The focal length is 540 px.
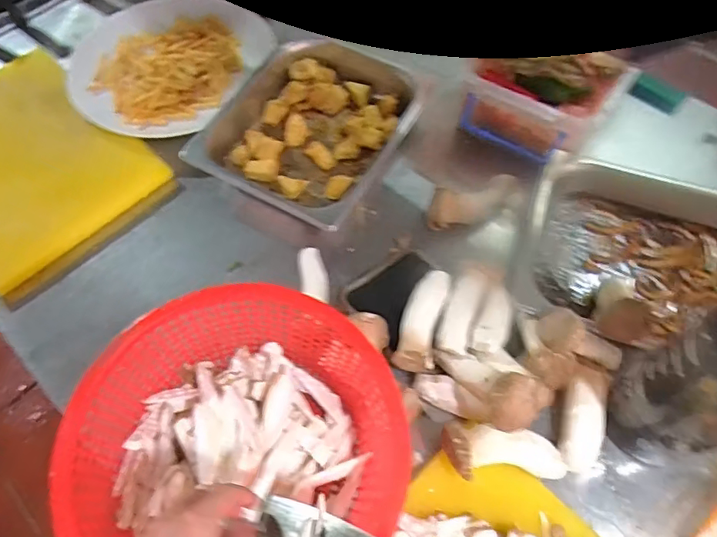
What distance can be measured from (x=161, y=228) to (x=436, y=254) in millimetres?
405

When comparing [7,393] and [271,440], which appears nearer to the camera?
[271,440]

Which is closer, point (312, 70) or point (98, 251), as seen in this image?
point (98, 251)

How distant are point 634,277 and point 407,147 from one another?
387 millimetres

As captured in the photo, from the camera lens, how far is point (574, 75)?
756 millimetres

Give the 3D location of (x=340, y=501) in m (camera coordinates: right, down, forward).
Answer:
(-0.021, 0.259, 0.594)

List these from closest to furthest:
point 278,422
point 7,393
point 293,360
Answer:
1. point 278,422
2. point 293,360
3. point 7,393

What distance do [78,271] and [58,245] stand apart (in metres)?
0.071

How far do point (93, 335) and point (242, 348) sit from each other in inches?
7.96

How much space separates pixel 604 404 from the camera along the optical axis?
632 millimetres

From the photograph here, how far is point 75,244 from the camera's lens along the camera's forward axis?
0.795 m

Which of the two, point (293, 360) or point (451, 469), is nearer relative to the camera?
point (451, 469)

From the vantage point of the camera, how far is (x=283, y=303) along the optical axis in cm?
62.9

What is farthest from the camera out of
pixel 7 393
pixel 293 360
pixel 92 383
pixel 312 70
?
pixel 7 393

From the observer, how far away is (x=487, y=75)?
0.790 meters

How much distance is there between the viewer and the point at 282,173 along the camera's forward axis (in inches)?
32.61

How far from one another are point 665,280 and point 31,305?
2.782ft

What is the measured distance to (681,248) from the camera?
74.4cm

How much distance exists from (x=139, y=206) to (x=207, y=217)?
11.6 cm

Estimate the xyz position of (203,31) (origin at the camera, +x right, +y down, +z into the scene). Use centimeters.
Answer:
(-27.8, -42.4, 94.3)

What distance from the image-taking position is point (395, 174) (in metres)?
0.824

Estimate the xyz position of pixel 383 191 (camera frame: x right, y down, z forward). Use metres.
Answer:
(0.037, -0.116, 0.820)

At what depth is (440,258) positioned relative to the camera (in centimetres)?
76.3
